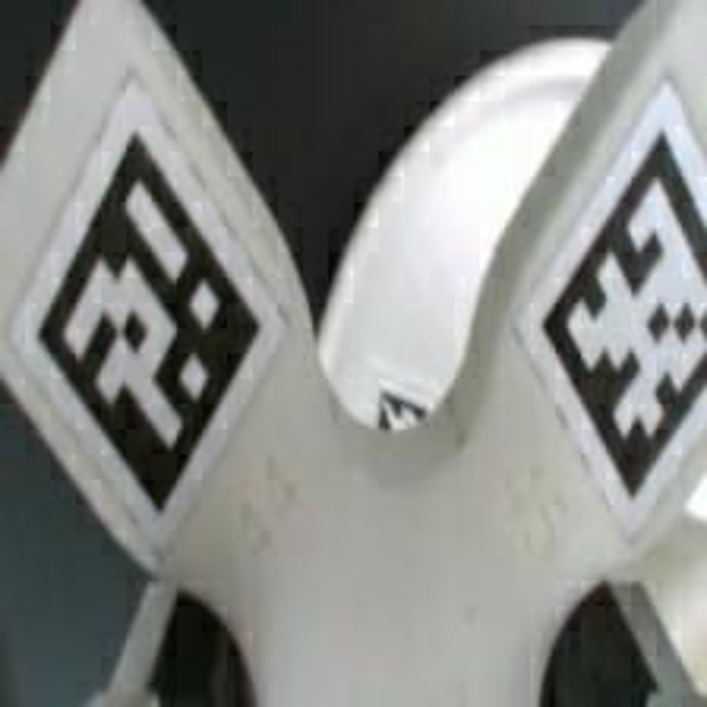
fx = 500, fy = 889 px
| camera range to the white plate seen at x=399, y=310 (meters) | 0.194 |
